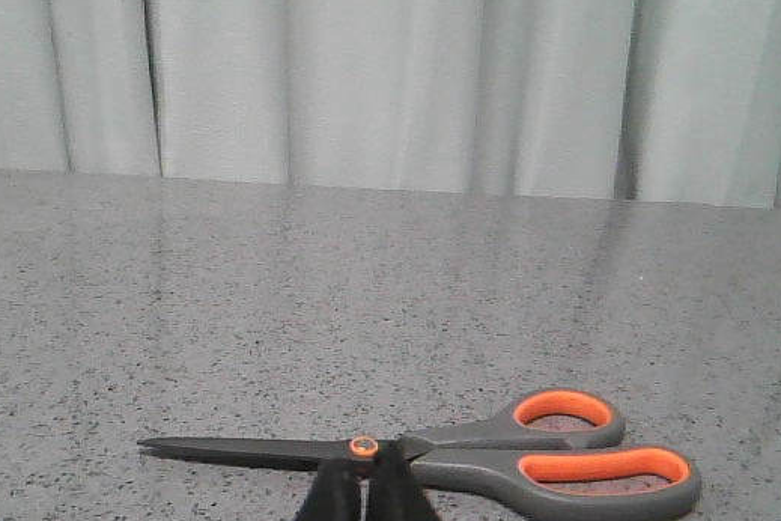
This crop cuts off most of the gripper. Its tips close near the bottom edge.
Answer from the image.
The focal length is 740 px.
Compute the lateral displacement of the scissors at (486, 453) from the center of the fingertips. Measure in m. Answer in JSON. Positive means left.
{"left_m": -0.046}
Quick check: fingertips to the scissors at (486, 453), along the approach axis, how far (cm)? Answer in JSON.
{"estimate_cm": 13.7}
